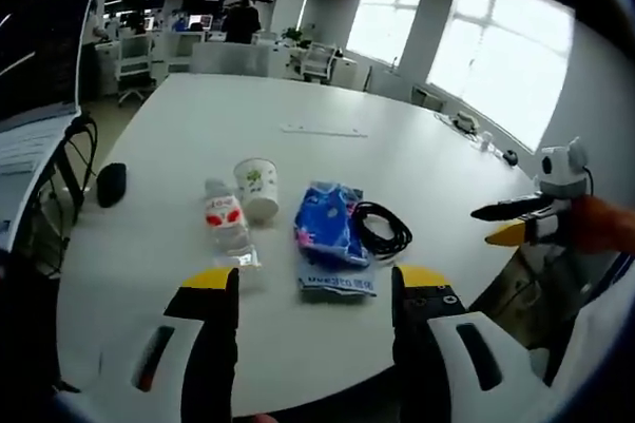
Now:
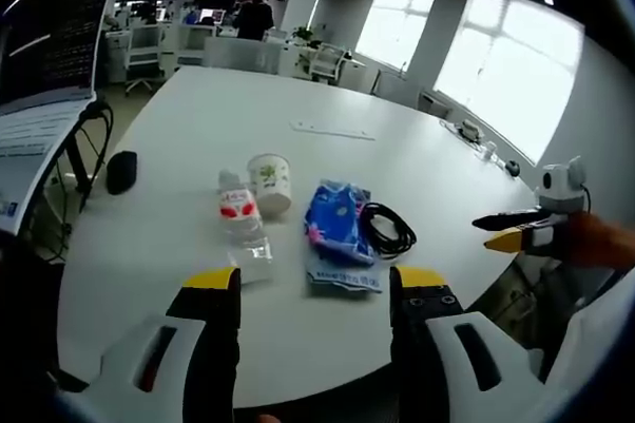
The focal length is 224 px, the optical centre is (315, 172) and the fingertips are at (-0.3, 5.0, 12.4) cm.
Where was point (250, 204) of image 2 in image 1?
[235, 211]
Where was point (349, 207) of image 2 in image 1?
[340, 208]
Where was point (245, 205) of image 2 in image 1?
[230, 211]
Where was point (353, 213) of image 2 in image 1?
[345, 214]
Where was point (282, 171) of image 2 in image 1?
[268, 175]
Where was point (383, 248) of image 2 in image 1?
[378, 248]
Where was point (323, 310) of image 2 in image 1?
[316, 316]
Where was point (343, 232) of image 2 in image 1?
[334, 235]
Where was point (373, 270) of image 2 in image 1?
[368, 272]
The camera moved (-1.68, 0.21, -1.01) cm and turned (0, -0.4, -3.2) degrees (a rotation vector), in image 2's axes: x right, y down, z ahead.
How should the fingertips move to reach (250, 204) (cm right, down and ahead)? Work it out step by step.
In image 1: (235, 211)
Lens distortion: too large to triangulate
Estimated depth ≈ 27.2 cm
Right of the camera ≈ -8.3 cm
Down from the camera ≈ 4.1 cm
From the fingertips = (right, down, depth) - fingertips = (-8.3, 4.1, 27.2) - (-0.3, 5.0, 12.4) = (-8.0, -0.9, 14.8) cm
If I closed now, would that point be between the fingertips? no
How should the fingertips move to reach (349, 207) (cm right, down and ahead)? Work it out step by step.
In image 1: (340, 208)
Lens distortion: small
With the camera's turn undone = (340, 208) rotated by (0, 0.4, 3.2) degrees = (340, 209)
Parallax in x = 340 - 349 = -9 px, too small to triangulate
Estimated depth ≈ 34.8 cm
Right of the camera = (x - centre x) · depth / focal length = (349 - 315) · 34.8 / 224 = 5.3 cm
Down from the camera = (y - centre y) · depth / focal length = (207 - 172) · 34.8 / 224 = 5.4 cm
From the fingertips = (right, down, depth) - fingertips = (5.3, 5.4, 34.8) - (-0.3, 5.0, 12.4) = (5.6, 0.4, 22.4) cm
If I closed now, would that point be between the fingertips? no
